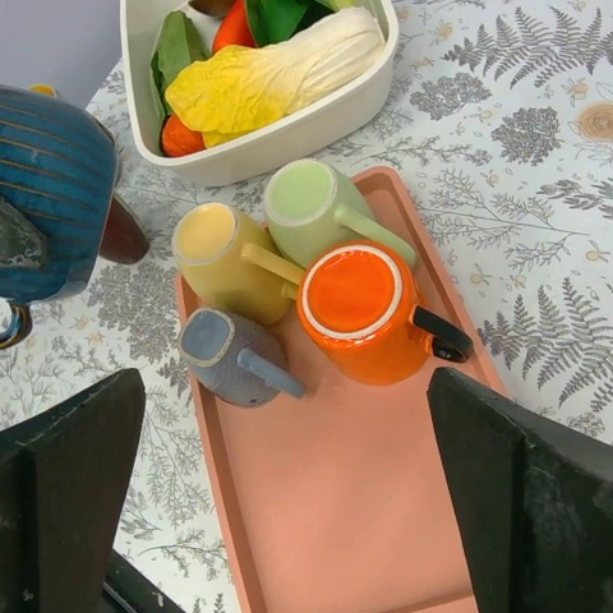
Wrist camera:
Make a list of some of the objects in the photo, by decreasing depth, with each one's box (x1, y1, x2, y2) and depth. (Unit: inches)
red pepper: [212, 0, 257, 55]; 24.3 in
green pepper: [151, 10, 208, 115]; 24.2 in
brown bottle: [100, 193, 149, 264]; 21.9 in
white container: [121, 0, 400, 186]; 20.0 in
yellow cabbage: [165, 8, 386, 147]; 19.9 in
pink tray: [192, 167, 504, 613]; 16.3 in
yellow mug: [172, 203, 296, 326]; 16.1 in
gray mug: [178, 308, 305, 407]; 15.6 in
light green mug: [264, 158, 416, 268]; 15.5 in
orange mug: [286, 240, 473, 386]; 14.6 in

